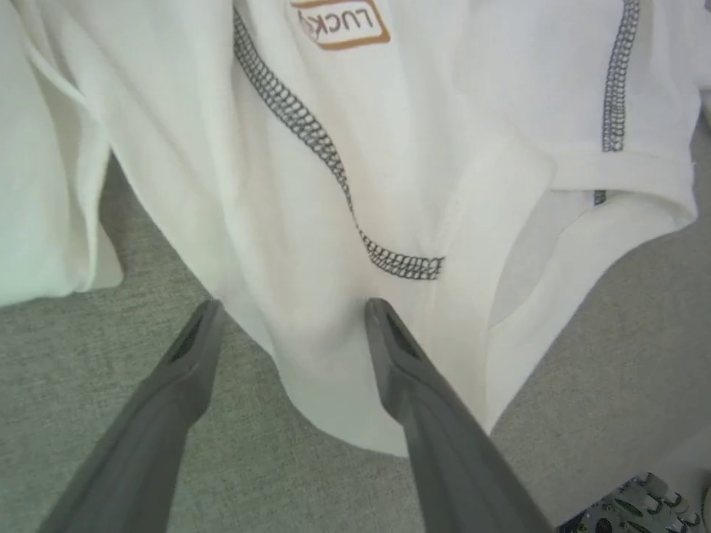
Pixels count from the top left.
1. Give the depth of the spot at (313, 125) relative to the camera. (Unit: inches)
4.6 inches from the camera.
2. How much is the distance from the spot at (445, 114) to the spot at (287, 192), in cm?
Estimated: 6.5 centimetres.
